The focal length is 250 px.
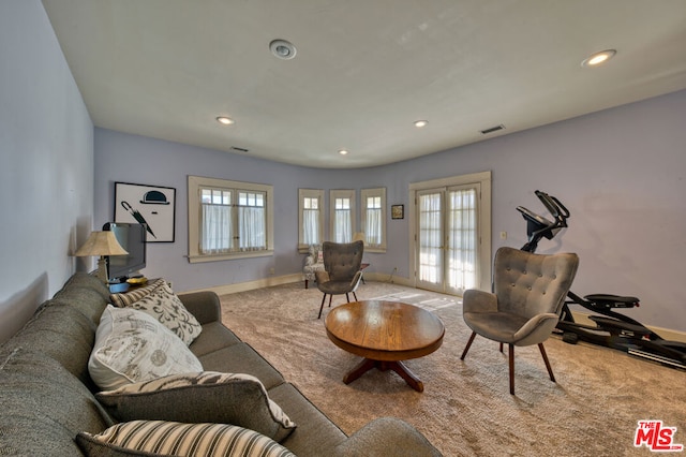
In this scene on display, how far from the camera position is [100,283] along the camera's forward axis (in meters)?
1.67

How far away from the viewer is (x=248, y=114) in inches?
113

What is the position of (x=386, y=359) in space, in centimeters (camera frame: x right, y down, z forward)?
(28, 83, 157)

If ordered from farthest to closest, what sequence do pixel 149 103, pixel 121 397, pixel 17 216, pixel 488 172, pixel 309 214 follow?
pixel 309 214
pixel 488 172
pixel 149 103
pixel 17 216
pixel 121 397

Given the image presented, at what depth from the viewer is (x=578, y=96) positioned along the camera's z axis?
2520 mm

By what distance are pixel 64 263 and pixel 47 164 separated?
2.80ft

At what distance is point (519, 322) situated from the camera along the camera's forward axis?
206 centimetres

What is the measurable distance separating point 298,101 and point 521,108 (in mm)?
2484

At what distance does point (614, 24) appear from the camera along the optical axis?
1634 mm

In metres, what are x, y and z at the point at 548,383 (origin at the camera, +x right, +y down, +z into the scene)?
(1.58, 1.20, 1.90)

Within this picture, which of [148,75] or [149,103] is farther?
[149,103]

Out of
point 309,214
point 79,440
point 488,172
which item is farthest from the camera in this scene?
point 309,214

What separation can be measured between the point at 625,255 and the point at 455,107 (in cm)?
250

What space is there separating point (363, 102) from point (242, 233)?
3.17m

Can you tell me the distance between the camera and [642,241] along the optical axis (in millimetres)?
2641

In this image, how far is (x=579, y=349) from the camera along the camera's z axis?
242 centimetres

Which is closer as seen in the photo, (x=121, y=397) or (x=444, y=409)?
(x=121, y=397)

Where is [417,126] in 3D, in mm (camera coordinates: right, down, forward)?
(973, -1337, 3223)

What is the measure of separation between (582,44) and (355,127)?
7.06 ft

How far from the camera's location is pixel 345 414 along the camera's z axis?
1.60 m

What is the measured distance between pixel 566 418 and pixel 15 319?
10.1 feet

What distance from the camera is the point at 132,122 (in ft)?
10.2

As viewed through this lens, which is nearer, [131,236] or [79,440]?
[79,440]
